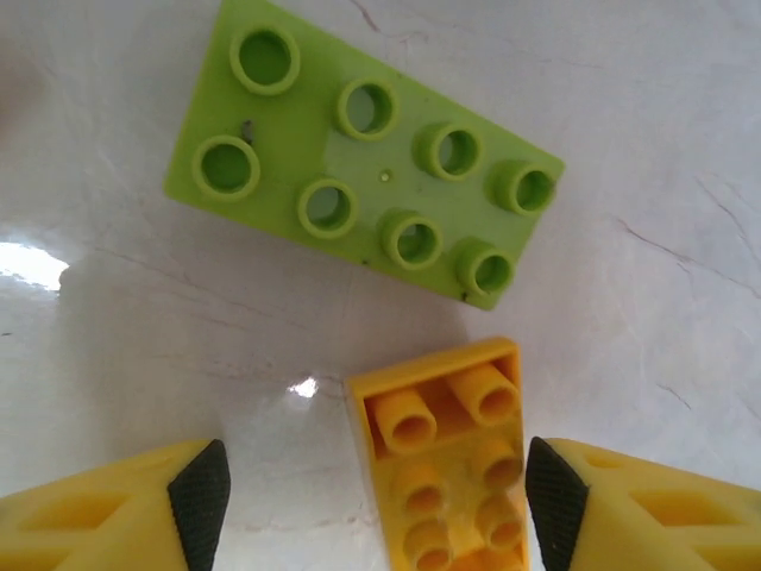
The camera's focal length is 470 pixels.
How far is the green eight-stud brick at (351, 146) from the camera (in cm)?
7.8
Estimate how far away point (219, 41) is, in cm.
6.5
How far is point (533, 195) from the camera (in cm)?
8.6
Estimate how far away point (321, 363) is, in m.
0.096
